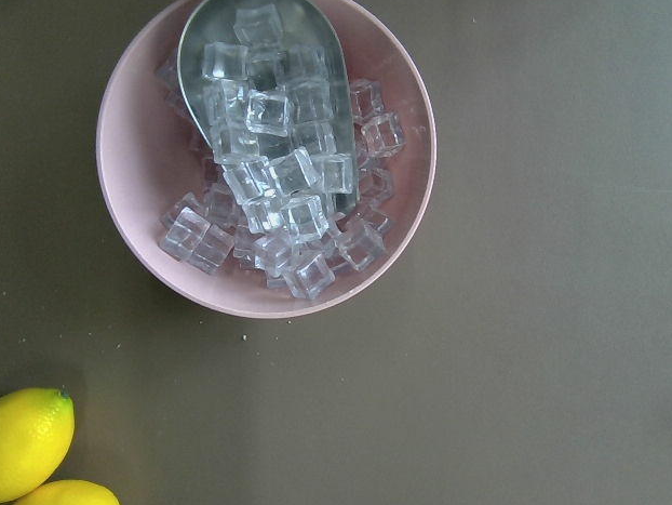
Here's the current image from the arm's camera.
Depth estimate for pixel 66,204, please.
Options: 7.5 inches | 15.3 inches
15.3 inches
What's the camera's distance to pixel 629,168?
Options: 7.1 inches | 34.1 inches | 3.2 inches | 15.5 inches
15.5 inches
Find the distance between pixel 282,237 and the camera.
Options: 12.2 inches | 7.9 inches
12.2 inches
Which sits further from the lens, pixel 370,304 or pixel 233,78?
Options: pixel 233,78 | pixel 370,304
pixel 370,304
